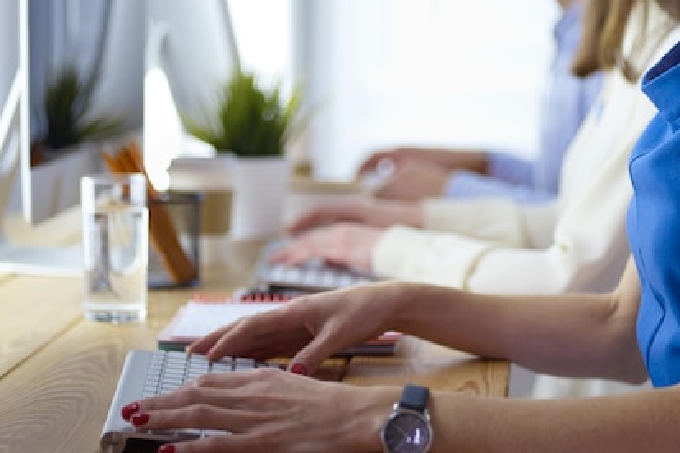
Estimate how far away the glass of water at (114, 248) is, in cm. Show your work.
Edge pixels: (114, 174), (114, 323)
True span ≈ 16.2 cm
Span in the image = 323 − 174 = 149 px
Focal length ≈ 1400 px
Depth = focal length × true span / span in the image = 1400 × 16.2 / 149 = 152.2 cm
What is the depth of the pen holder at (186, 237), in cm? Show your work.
Edge pixels: (175, 191), (174, 287)
True span ≈ 12.0 cm
Span in the image = √((175 − 174)² + (287 − 191)²) = 96 px
Depth = focal length × true span / span in the image = 1400 × 12.0 / 96 = 175.0 cm
